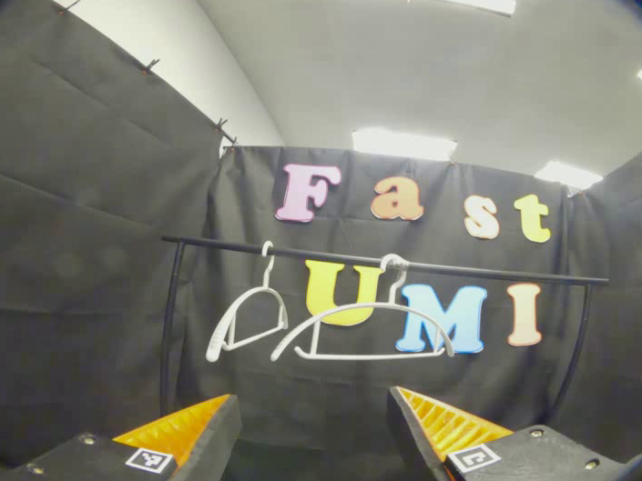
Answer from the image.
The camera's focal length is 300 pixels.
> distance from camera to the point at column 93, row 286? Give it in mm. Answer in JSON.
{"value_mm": 704}
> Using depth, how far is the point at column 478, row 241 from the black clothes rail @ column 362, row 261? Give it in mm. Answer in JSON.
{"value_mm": 812}
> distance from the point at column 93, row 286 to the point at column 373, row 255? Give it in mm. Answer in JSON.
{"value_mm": 1029}
